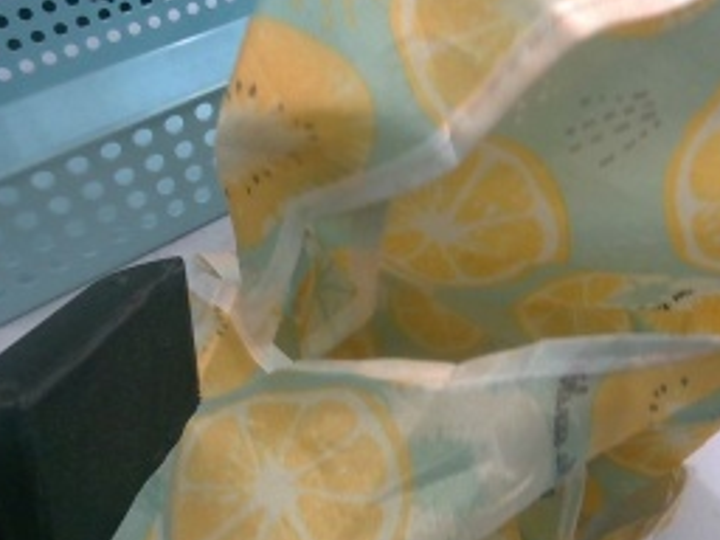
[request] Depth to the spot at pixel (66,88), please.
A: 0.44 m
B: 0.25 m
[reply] A
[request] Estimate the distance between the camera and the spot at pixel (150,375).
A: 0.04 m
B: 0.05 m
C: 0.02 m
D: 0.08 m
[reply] D
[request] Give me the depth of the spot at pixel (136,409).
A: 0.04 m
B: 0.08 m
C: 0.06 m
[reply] B
